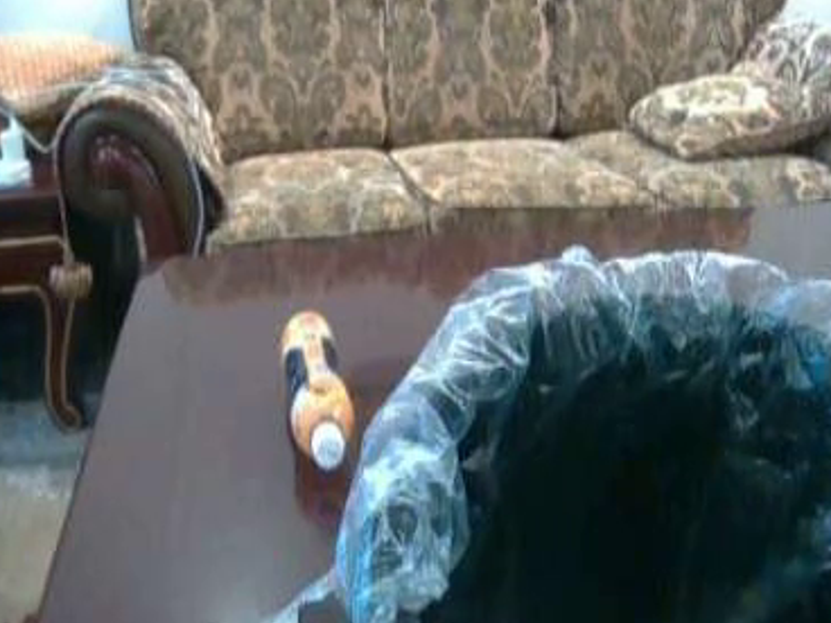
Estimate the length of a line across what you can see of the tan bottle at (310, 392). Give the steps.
Real size ≈ 6.0 cm
Edge pixels: (288, 395), (344, 388)
Apparent size = √((344 - 288)² + (395 - 388)²) = 56 px
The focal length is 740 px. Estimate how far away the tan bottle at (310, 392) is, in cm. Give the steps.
Depth = focal length × real size / apparent size = 740 × 6.0 / 56 = 79.3 cm
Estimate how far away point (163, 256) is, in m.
1.74
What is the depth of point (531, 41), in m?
2.26
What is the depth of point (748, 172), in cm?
185.7
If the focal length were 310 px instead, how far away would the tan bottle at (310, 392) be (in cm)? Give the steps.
Depth = focal length × real size / apparent size = 310 × 6.0 / 56 = 33.2 cm
